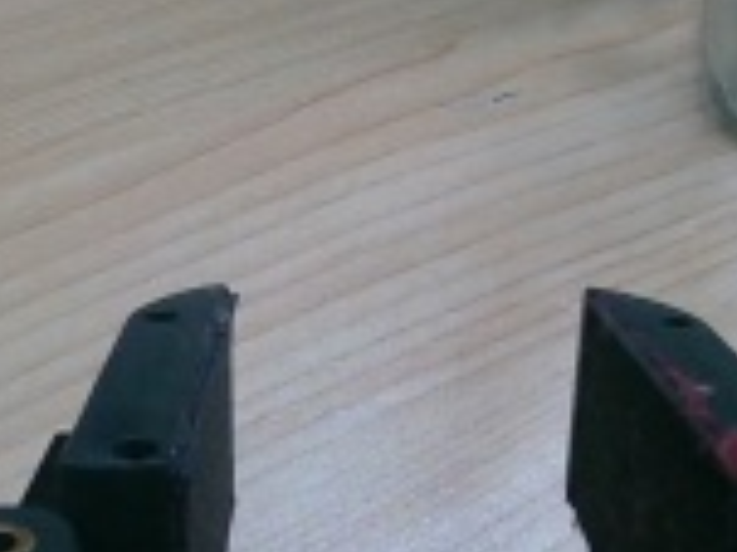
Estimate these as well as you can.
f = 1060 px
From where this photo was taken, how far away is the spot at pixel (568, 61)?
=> 24.7 cm.
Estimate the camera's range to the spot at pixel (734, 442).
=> 7.6 cm.
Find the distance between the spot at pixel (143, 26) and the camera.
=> 23.8 cm.
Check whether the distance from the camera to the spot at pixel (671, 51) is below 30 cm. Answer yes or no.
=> Yes.
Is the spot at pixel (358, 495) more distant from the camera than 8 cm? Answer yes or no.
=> Yes.
